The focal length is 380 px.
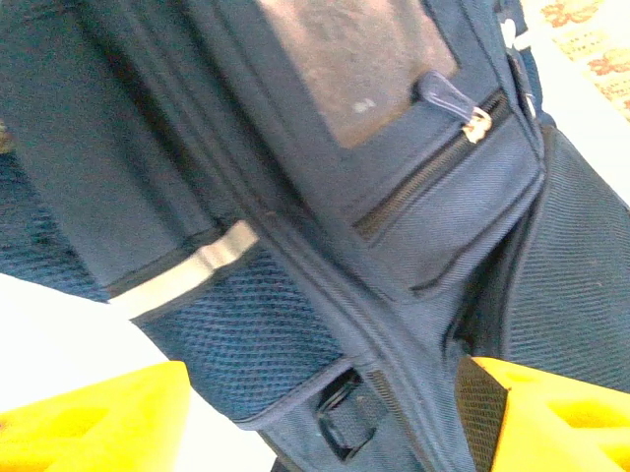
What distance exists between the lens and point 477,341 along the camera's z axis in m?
0.158

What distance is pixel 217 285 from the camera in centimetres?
15.0

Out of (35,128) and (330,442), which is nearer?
(35,128)

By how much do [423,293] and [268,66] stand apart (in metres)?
0.099

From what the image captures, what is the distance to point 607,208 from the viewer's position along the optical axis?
0.236 metres

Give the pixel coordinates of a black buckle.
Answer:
[345, 418]

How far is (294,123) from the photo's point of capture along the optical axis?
4.95 inches

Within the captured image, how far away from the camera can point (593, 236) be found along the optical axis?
213 mm

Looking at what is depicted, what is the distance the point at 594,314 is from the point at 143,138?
0.711ft

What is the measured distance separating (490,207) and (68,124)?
16.9 centimetres

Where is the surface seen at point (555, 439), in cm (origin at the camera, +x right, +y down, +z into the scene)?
(3.6, 3.1, 5.8)

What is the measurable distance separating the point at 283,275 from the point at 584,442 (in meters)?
0.119

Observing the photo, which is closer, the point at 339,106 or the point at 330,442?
the point at 339,106

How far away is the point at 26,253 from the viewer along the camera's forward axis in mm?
148

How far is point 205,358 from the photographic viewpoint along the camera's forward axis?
154 mm

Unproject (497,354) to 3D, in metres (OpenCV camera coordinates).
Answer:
(0.070, 0.046, 0.149)

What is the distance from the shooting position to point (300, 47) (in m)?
0.129
